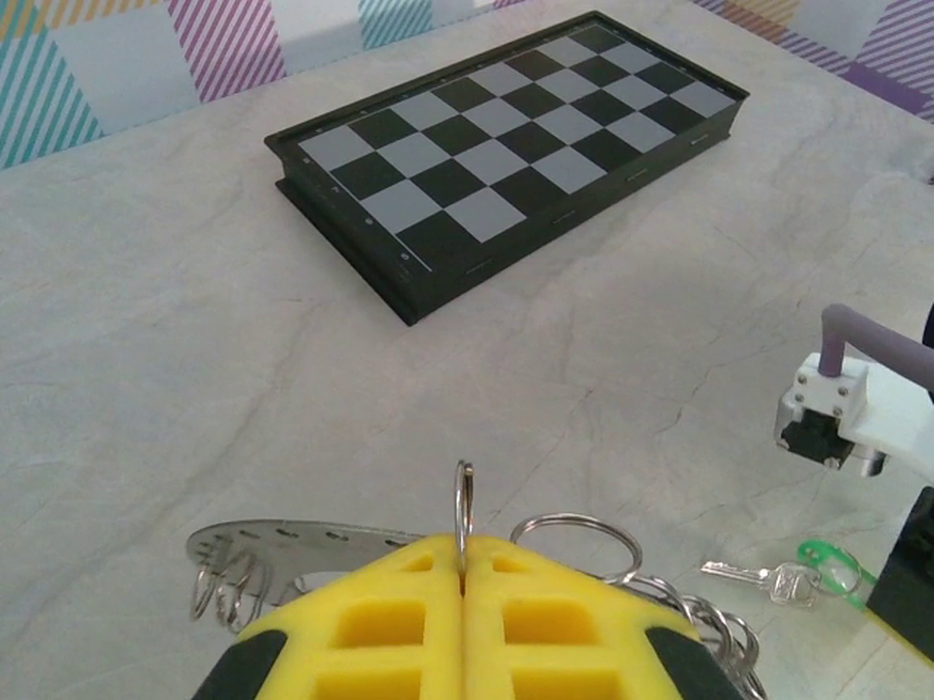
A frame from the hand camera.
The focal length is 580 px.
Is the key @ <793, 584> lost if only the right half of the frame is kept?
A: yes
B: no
B: no

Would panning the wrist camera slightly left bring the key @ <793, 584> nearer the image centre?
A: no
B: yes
A: no

